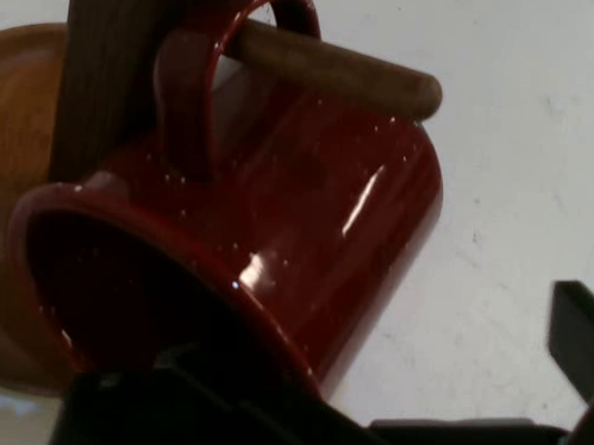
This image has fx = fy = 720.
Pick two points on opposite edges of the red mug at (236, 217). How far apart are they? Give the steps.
Actual span: about 7.3 cm
Opposite edges: (142, 136), (367, 330)
Apparent span = sqrt((367 - 142)^2 + (330 - 136)^2) = 297 px
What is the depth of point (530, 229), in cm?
35.6
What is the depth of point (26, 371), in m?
0.242
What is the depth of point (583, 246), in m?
0.362
